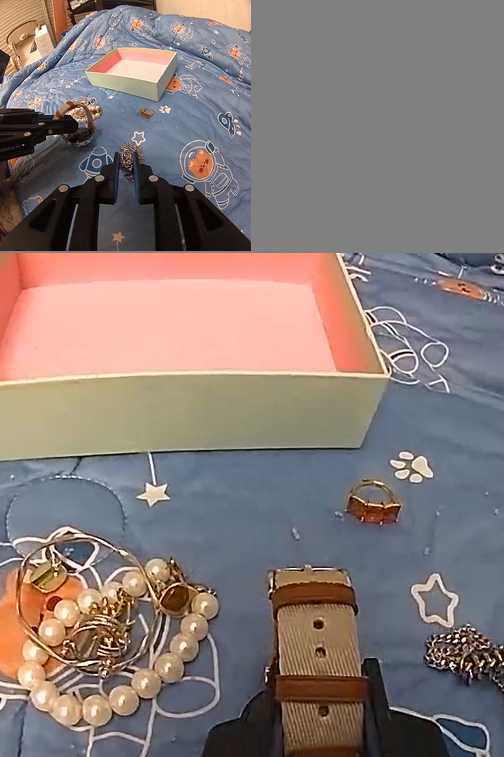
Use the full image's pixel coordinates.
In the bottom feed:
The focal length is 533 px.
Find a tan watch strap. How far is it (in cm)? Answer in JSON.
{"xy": [316, 649], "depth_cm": 10.4}
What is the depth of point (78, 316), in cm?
27.1
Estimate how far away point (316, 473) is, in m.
0.244
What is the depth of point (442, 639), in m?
0.196
